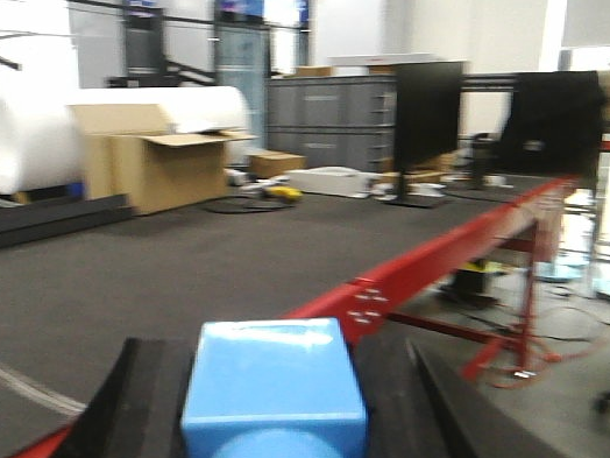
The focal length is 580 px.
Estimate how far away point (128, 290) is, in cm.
113.5
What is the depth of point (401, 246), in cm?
138.6
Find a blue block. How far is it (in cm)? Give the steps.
Position in the image: (275, 421)
Edge pixels: (184, 413), (366, 420)
Size in pixels = √((366 − 184)² + (420 − 413)²) = 182 px
Real size ≈ 3.0 cm
Distance from the camera = focal length × real size / size in pixels = 580 × 3.0 / 182 = 9.6 cm
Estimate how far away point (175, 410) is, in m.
0.096
